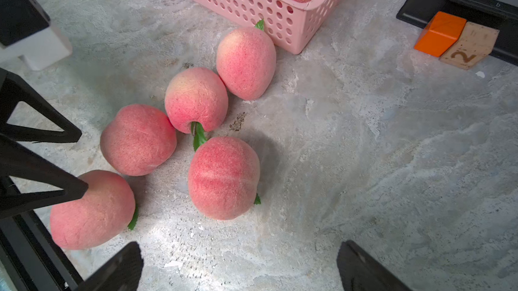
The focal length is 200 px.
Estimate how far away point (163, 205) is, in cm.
25.0
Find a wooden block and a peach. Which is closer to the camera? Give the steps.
Wooden block: at (473, 46), depth ~ 21.4 cm
Peach: at (224, 168), depth ~ 18.1 cm
Comparison: 18.1 < 21.4
Closer: peach
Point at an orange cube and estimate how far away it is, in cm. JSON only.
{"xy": [439, 36], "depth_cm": 22.7}
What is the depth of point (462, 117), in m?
0.223
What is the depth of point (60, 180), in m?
0.175
